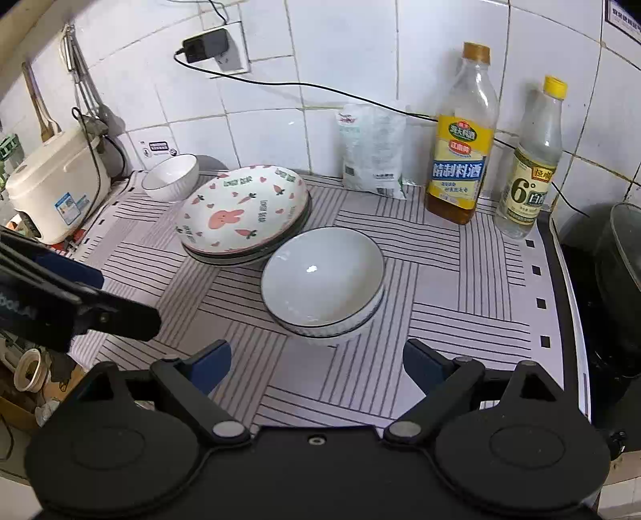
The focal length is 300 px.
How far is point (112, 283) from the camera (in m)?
0.408
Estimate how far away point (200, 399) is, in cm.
6.7
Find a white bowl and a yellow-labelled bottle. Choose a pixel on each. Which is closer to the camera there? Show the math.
White bowl: at (321, 284), depth: about 31.9 cm
Yellow-labelled bottle: at (468, 114), depth: about 28.5 cm
Depths: 28.5 < 31.9
Answer: yellow-labelled bottle
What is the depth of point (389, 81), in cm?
34.7
